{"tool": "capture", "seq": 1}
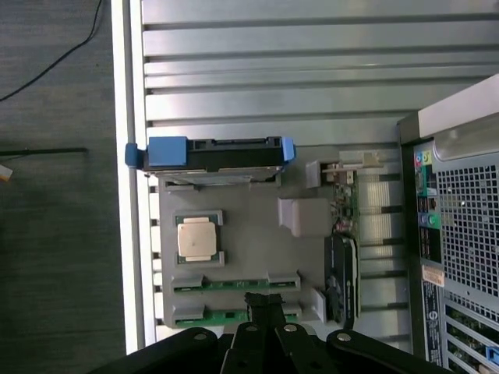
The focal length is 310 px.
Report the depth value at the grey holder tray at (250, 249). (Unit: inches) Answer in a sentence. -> By my estimate, the grey holder tray at (250, 249) is 14.3 in from the camera.
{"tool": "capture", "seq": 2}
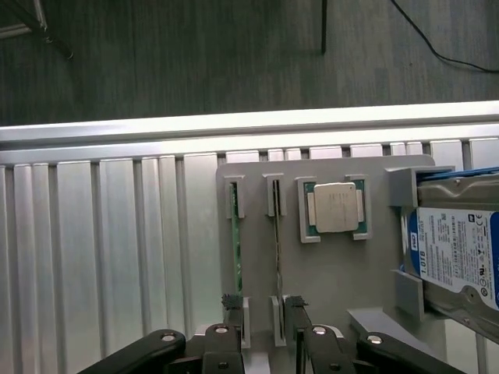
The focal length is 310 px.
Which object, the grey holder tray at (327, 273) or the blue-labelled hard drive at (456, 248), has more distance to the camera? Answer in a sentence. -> Looking at the grey holder tray at (327, 273) and the blue-labelled hard drive at (456, 248), the one further back is the grey holder tray.
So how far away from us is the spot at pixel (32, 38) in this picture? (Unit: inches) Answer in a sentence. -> The z-distance from the camera to the spot at pixel (32, 38) is 43.8 in.
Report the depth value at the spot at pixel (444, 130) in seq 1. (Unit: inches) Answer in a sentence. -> The depth of the spot at pixel (444, 130) in seq 1 is 11.3 in.
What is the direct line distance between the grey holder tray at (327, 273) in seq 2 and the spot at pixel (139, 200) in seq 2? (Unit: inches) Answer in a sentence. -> distance from the grey holder tray at (327, 273) in seq 2 to the spot at pixel (139, 200) in seq 2 is roughly 7.4 in
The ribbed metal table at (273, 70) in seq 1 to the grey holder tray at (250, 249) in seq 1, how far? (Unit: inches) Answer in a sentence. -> In the real scene, the ribbed metal table at (273, 70) in seq 1 and the grey holder tray at (250, 249) in seq 1 are separated by 8.7 in, point to point.
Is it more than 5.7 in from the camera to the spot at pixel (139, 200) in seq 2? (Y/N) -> Y
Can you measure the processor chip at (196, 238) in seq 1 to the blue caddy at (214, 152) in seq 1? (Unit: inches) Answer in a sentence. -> The blue caddy at (214, 152) in seq 1 lies at a distance from the processor chip at (196, 238) in seq 1 of about 6.2 in.
